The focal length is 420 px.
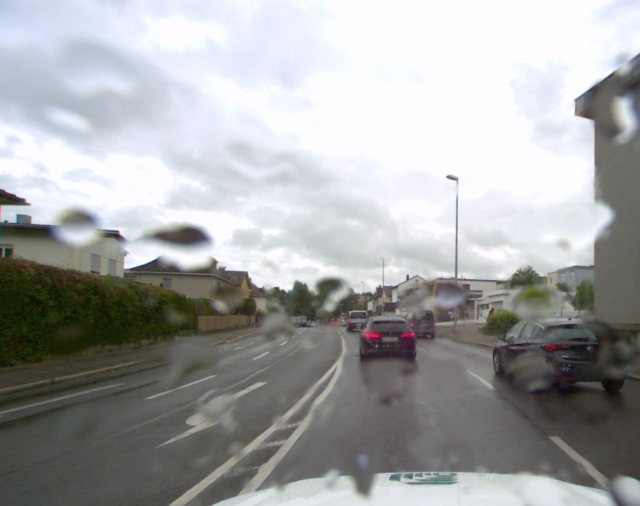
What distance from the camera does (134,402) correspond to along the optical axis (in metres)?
7.93

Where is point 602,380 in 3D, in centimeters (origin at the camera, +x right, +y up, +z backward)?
(439, -191, -552)

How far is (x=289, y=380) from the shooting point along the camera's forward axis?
979 centimetres

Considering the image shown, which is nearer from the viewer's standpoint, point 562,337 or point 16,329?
point 562,337

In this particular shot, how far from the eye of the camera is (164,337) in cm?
2229

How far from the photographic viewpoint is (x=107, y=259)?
38.6 metres

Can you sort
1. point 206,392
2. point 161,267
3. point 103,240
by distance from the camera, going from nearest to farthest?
1. point 206,392
2. point 103,240
3. point 161,267

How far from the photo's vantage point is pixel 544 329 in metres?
6.88

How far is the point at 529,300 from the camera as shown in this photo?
46.5 meters

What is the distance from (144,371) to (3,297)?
3825 mm

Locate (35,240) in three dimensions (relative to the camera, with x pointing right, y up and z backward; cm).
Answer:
(-1916, 46, -3520)

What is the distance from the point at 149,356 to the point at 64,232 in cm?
2317

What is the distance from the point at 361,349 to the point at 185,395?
5.62m

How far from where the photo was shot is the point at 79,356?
1519 centimetres

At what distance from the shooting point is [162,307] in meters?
21.1

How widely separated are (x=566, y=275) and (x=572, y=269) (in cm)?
232

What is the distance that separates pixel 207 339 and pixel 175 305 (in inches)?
101

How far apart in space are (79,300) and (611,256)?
18777 millimetres

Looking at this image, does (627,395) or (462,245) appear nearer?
(627,395)

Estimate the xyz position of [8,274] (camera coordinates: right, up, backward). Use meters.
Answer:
(-7.72, -0.71, -12.94)

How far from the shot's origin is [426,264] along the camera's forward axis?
26.6m

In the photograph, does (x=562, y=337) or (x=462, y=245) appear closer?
(x=562, y=337)

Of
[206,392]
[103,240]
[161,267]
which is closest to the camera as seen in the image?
[206,392]
